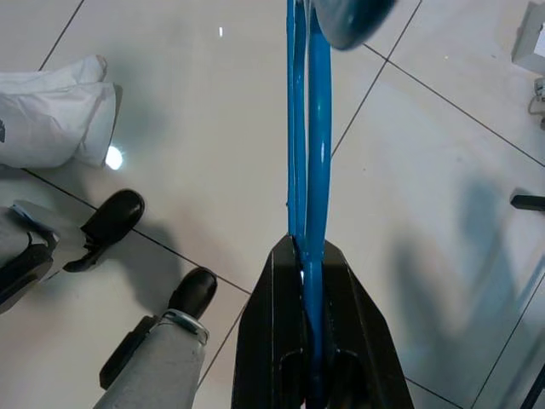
Depth of the surface at 129,230 from the viewer? Answer in cm. Return JSON.
Answer: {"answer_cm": 65.8}
Depth order question: does the surface at 215,239 come after the surface at 33,229 going away from the camera? Return JSON.
Answer: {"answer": true}
How far away from the viewer does the surface at 164,326 sit? Answer in cm. Return JSON.
Answer: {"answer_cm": 35.3}
The surface at 113,201 — depth? Answer in cm. Return JSON.
Answer: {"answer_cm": 64.9}
Guess how far the surface at 522,138 is from the lens. Answer in cm. Return JSON.
Answer: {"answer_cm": 85.4}
From this vantage point, how far off is the surface at 206,176? Answer in cm. Return JSON.
Answer: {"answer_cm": 68.8}
